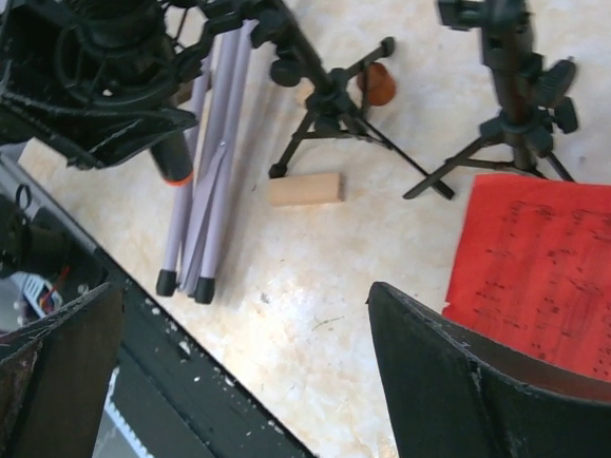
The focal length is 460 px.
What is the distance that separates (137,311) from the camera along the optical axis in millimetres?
507

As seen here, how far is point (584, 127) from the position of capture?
35.3cm

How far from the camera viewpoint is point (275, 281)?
1.438 ft

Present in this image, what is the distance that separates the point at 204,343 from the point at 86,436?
1.176 feet

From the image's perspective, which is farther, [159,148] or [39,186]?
[39,186]

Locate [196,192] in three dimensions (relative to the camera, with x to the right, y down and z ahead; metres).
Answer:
(-0.109, -0.036, 0.446)

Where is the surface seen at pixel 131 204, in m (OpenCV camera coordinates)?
(-0.222, -0.032, 0.562)

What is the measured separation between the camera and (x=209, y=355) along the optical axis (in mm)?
456

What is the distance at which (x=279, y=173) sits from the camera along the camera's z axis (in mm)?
453

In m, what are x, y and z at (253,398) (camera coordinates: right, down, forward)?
(-0.049, 0.157, 0.420)

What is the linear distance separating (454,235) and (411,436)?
0.924ft

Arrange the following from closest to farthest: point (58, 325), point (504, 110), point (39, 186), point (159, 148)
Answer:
point (58, 325)
point (504, 110)
point (159, 148)
point (39, 186)

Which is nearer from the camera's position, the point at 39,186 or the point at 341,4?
the point at 341,4

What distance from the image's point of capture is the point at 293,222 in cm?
44.6

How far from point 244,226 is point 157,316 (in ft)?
0.467

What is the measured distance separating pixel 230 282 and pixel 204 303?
0.040 meters

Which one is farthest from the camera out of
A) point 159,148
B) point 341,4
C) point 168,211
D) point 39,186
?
point 39,186

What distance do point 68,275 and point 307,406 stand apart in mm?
374

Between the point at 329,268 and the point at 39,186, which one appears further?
the point at 39,186

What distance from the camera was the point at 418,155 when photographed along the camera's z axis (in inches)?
15.97

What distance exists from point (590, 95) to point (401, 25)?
17.6 centimetres

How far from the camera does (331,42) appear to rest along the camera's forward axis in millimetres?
479

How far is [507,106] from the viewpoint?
259 mm
